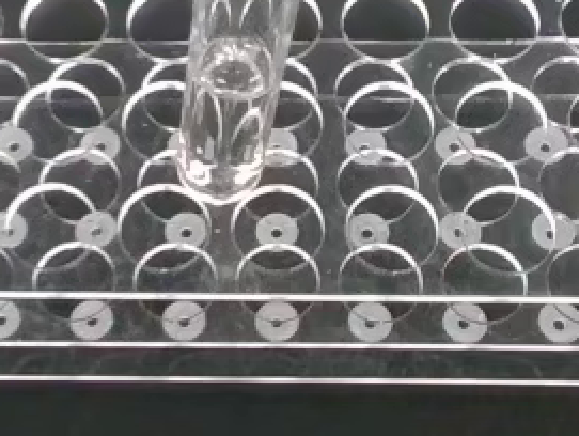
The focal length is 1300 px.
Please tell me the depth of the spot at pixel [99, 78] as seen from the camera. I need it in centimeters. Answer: 29.4 cm
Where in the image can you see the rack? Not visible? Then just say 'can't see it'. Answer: [308, 338]
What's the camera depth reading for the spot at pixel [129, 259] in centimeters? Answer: 29.9 cm
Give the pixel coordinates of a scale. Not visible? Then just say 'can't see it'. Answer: can't see it
